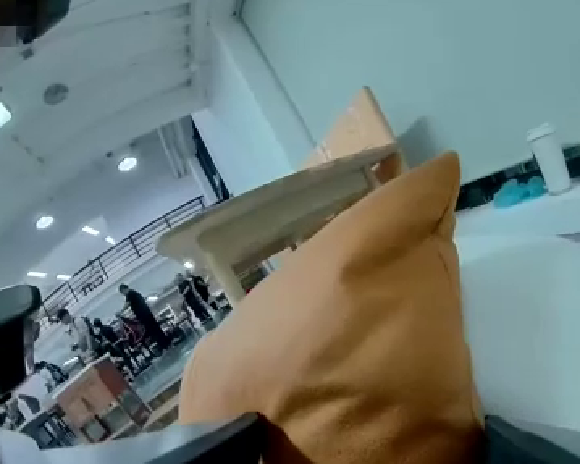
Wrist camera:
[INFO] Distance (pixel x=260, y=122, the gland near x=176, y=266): no gland in this image
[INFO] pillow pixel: x=362, y=367
